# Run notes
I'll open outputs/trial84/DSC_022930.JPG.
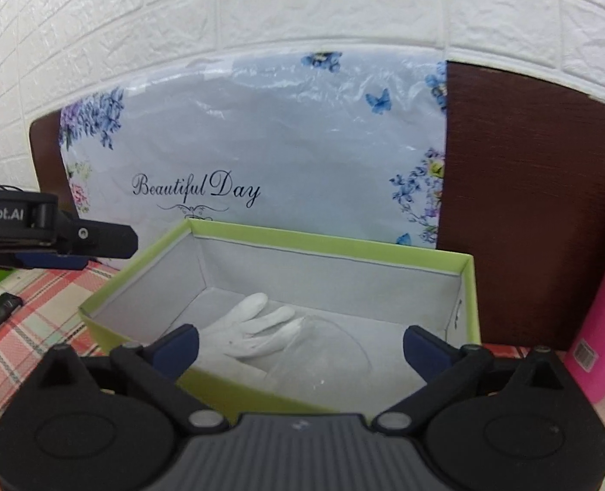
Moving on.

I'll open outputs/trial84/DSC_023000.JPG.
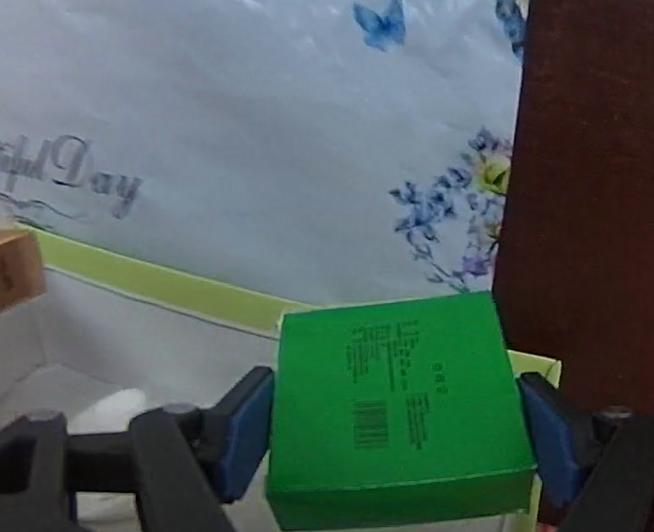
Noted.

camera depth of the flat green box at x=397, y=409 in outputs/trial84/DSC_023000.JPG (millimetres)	130
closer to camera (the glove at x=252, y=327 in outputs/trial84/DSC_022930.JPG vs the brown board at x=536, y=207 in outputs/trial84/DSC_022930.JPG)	brown board
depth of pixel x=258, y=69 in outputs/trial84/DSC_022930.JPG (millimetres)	234
